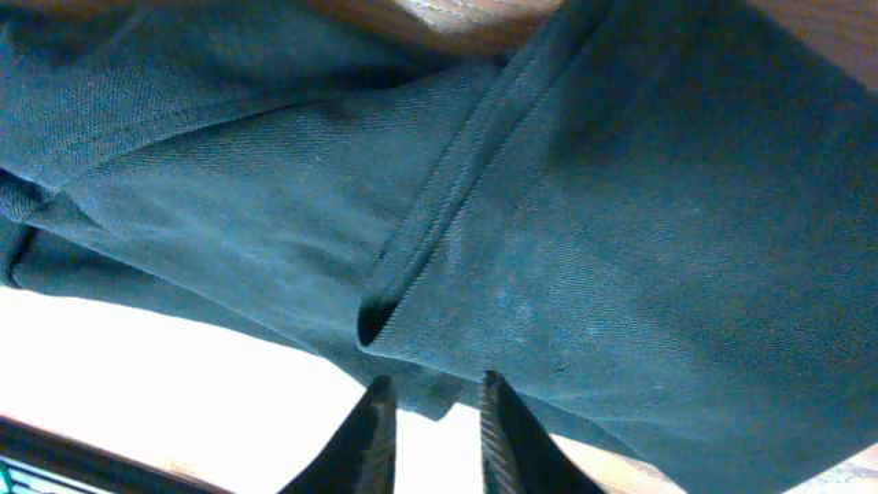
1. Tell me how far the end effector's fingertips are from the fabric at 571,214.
Distance is 7.3 cm.
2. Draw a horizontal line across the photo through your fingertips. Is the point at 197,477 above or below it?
In the photo, the point at 197,477 is below the fingertips.
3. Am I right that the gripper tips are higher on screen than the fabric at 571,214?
No.
